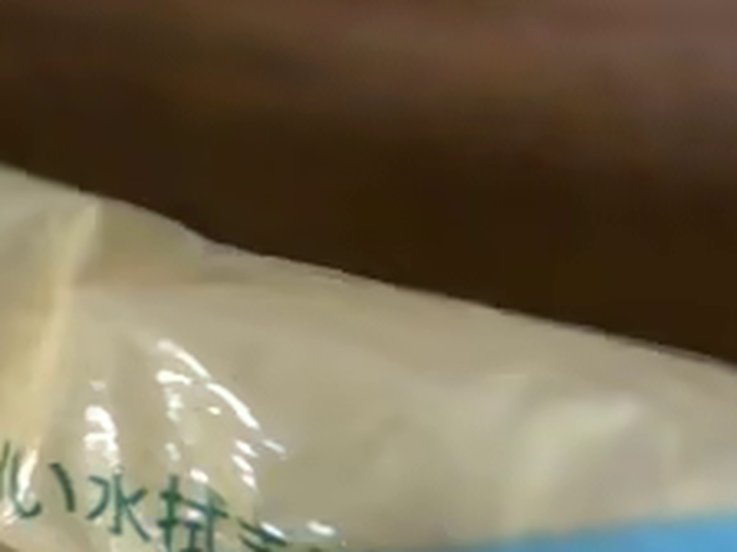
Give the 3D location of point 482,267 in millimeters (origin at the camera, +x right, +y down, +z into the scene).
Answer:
(10, -1, 101)

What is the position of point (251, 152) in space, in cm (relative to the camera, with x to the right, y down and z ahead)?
(-1.1, -1.1, 10.0)

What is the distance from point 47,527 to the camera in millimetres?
90

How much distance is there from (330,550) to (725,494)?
0.104ft

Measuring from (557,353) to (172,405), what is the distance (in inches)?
1.28

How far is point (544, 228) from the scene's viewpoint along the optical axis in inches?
3.95

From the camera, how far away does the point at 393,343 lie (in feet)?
0.305

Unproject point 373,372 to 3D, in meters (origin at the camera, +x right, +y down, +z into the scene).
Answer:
(0.000, 0.008, 0.092)

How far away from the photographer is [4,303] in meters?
0.091

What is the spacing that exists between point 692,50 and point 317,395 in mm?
42

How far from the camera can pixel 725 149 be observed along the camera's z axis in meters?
0.098

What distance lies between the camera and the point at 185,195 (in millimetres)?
101

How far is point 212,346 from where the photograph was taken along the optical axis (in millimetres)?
91

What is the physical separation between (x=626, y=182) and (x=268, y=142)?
0.102 feet

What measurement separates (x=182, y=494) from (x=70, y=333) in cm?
1.7

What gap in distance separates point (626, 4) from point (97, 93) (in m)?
0.047

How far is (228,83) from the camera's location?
9.9 centimetres

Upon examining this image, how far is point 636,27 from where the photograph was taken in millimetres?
97
